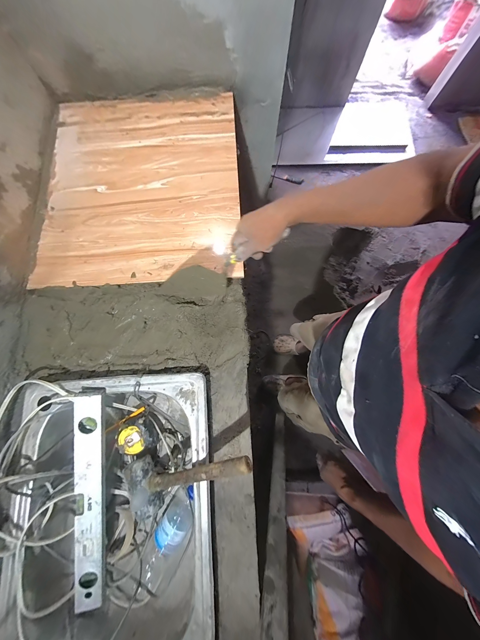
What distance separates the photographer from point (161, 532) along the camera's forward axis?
0.46 m

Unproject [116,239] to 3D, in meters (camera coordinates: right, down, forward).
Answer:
(-0.323, -0.212, 0.544)

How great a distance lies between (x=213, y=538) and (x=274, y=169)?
2.14 metres

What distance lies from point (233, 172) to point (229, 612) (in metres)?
1.02

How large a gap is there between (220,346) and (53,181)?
2.211 feet

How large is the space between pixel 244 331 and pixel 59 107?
2.998 feet

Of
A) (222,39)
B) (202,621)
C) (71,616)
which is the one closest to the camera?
(202,621)

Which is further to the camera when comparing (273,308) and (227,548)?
(273,308)

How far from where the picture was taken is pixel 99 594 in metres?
0.46

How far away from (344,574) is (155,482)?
1.16 metres

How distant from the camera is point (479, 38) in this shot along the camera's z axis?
4.399ft

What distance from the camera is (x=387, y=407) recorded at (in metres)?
0.24

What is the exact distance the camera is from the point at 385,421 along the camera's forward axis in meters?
0.24

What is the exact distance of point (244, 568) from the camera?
0.42 m

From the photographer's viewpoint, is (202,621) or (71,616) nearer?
(202,621)

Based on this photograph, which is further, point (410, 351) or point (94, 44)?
point (94, 44)

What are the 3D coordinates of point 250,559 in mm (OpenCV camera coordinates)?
(21, 491, 423)

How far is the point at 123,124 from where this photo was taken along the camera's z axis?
0.63m

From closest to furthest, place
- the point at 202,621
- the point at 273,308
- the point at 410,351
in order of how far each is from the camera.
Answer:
the point at 410,351 < the point at 202,621 < the point at 273,308

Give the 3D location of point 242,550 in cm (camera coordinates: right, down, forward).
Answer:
(0.6, 47.7, 42.7)

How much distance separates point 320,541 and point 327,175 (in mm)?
2469

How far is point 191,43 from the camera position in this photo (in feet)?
1.84

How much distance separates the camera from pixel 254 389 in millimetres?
1381
